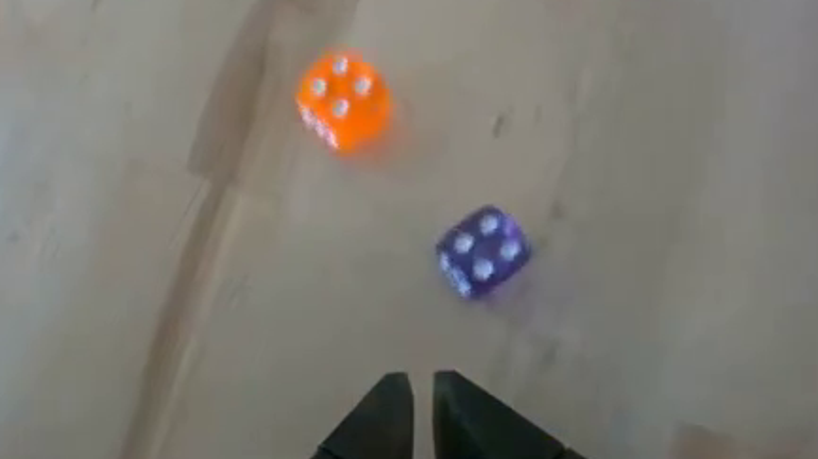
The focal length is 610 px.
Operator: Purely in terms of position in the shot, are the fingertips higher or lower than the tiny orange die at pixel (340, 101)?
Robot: The fingertips are lower in the shot.
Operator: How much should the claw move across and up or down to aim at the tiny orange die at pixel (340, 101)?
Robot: Move the gripper 1.5 cm left and 4.9 cm up.
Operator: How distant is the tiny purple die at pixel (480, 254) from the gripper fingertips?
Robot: The tiny purple die at pixel (480, 254) is 2.7 cm away.
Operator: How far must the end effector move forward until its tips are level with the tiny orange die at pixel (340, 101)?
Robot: Approx. 2.4 cm.
